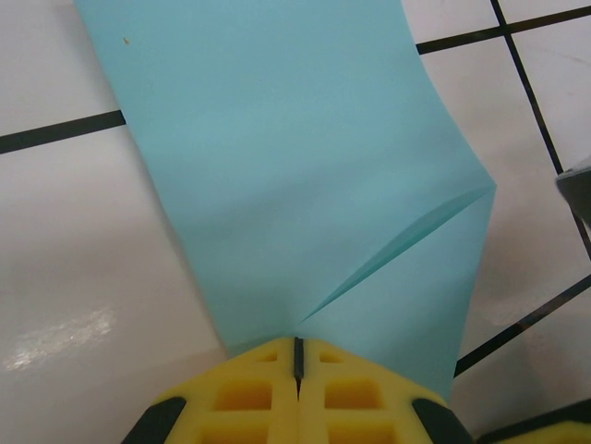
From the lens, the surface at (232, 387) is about 3 inches away.
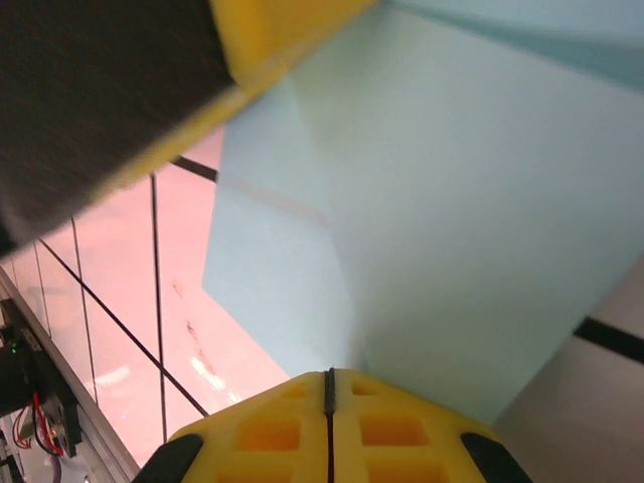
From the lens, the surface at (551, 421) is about 3 inches away.
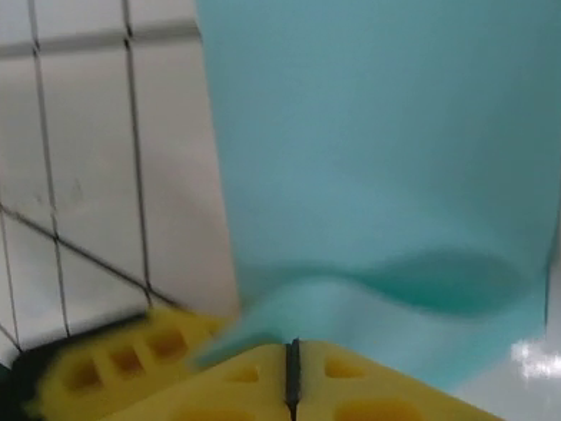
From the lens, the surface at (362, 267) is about 6 inches away.
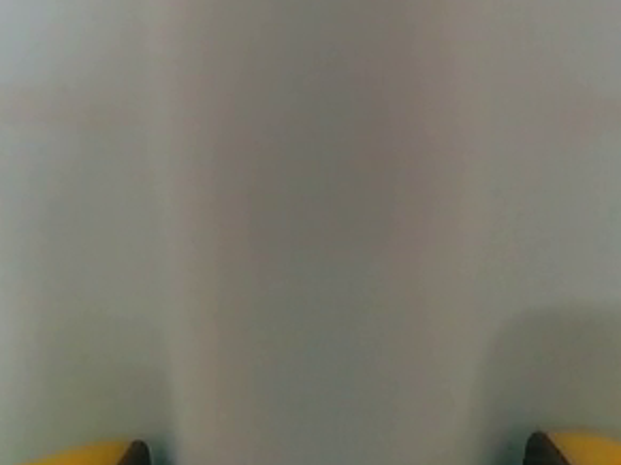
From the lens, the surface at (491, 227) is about 3 inches away.
